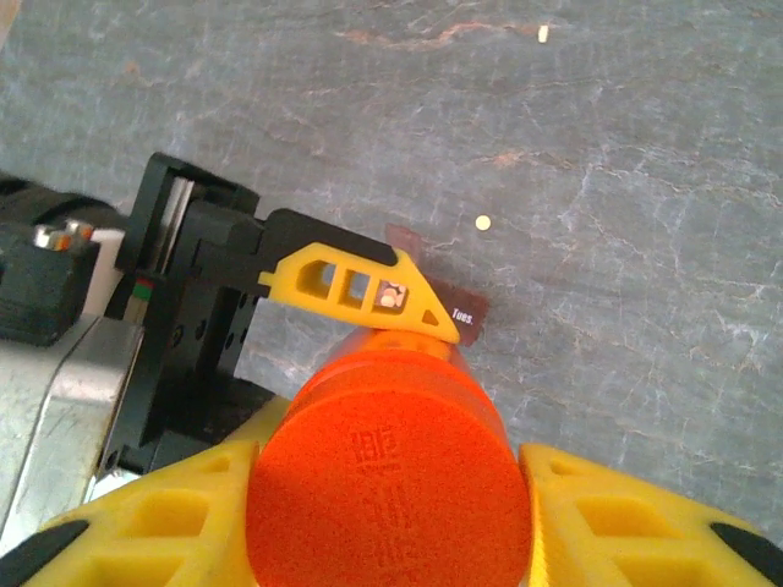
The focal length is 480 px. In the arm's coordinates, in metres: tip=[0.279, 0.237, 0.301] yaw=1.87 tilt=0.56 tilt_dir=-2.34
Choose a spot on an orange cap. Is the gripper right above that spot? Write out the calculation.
Orange cap: at (387, 482)
Going straight down, the gripper lands at: (398, 469)
Gap right in the image ~ 0.004 m
Gap up in the image ~ 0.004 m
Image right, in the arm's axes = (cos(yaw), sin(yaw)) = (cos(1.87), sin(1.87)) = (-0.295, 0.956)
Image up, in the arm's axes = (-sin(yaw), cos(yaw)) = (-0.956, -0.295)
Move = gap right * image right + gap up * image up = 0.004 * (-0.295, 0.956) + 0.004 * (-0.956, -0.295) = (-0.005, 0.003) m
New position = tip + move = (0.279, 0.237) + (-0.005, 0.003) = (0.274, 0.240) m
Length of the move = sqrt((-0.005)**2 + 0.003**2) = 0.006 m
Lined up (within 0.02 m)? 0.006 < 0.02, so yes
